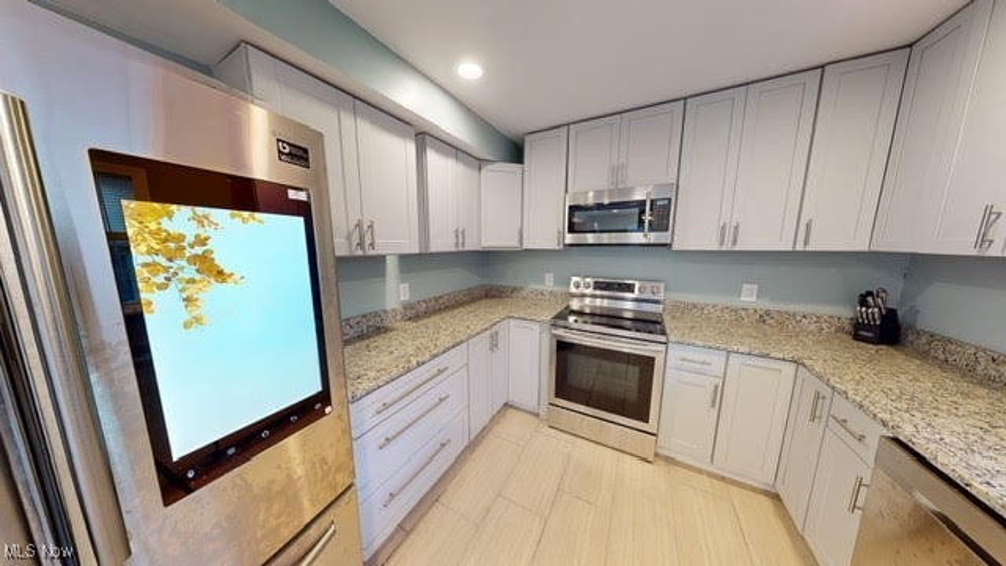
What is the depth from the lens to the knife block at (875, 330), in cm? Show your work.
Edge pixels: (852, 327), (901, 327)
True span across the line of sight ≈ 27.8 cm
Span in pixels = 901 - 852 = 49 px
Focal length ≈ 290 px
Distance = focal length × true span / span in pixels = 290 × 27.8 / 49 = 164.5 cm
